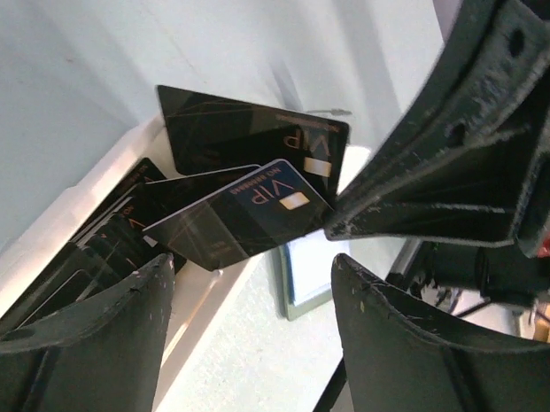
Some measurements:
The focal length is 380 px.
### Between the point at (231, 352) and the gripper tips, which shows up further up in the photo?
The gripper tips.

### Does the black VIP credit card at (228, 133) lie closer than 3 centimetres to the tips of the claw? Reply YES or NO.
NO.

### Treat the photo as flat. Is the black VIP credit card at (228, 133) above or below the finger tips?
Above.

